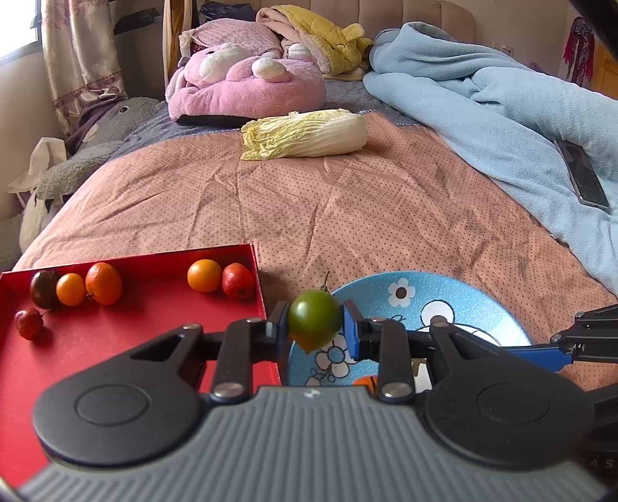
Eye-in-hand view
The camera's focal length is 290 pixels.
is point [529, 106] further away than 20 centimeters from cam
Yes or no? yes
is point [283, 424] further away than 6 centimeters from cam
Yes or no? no
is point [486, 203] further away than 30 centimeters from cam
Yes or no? yes
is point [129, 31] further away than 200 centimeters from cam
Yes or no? no
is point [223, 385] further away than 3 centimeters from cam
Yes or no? yes
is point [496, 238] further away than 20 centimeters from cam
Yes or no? yes
